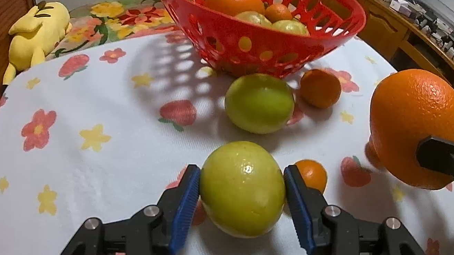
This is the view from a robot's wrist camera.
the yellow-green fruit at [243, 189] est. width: 46 mm.
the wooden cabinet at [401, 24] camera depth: 977 mm.
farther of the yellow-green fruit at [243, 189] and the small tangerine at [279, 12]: The small tangerine.
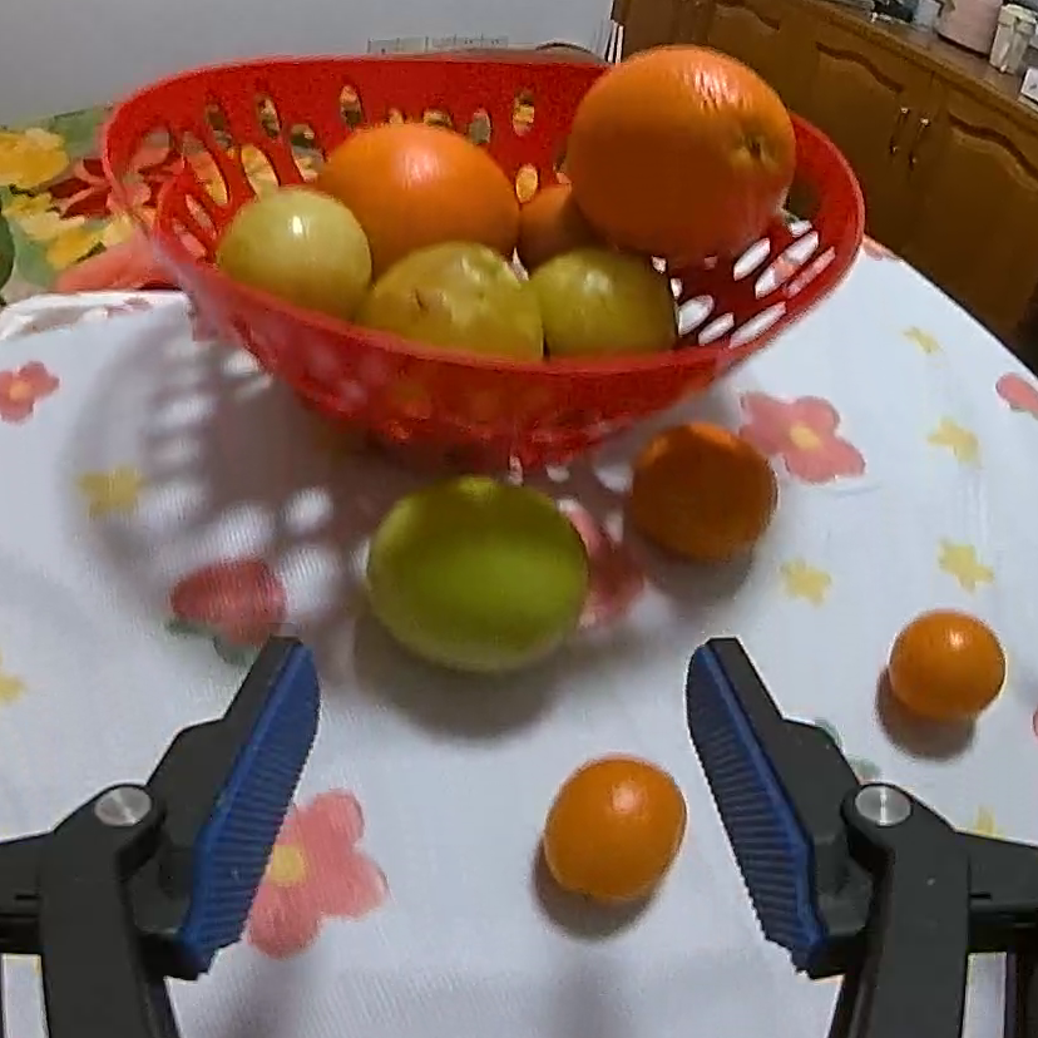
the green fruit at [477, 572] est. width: 54 mm.
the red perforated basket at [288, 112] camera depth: 288 mm.
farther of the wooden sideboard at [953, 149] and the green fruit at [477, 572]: The wooden sideboard.
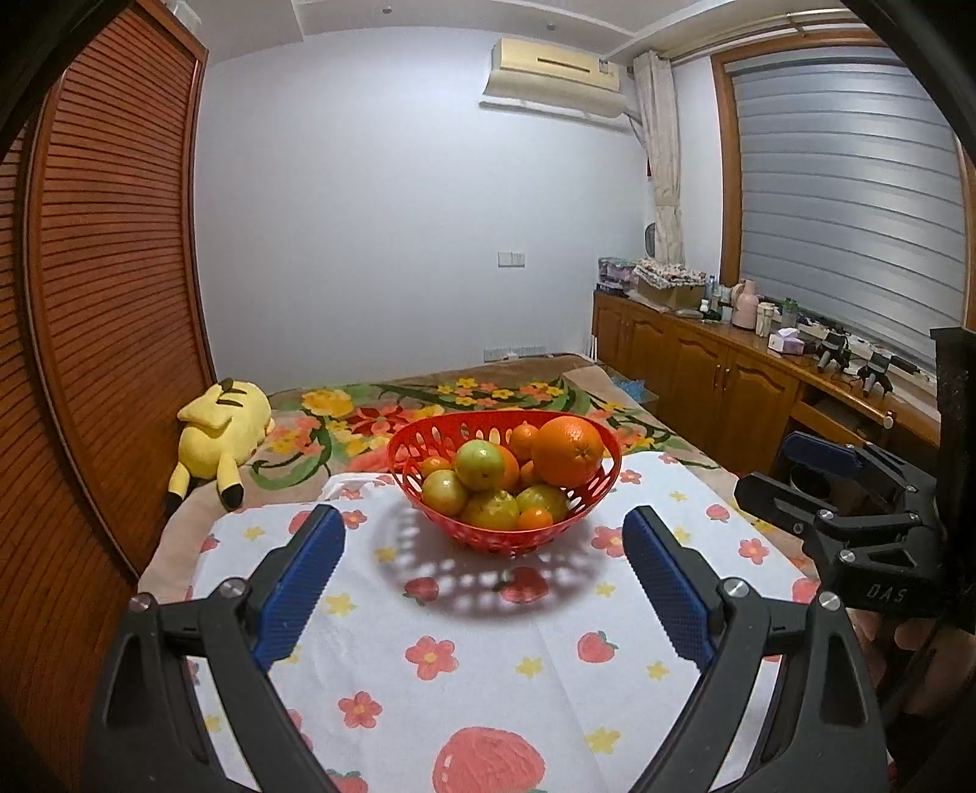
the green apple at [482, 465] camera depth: 357 mm.
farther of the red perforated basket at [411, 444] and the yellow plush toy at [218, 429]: The yellow plush toy.
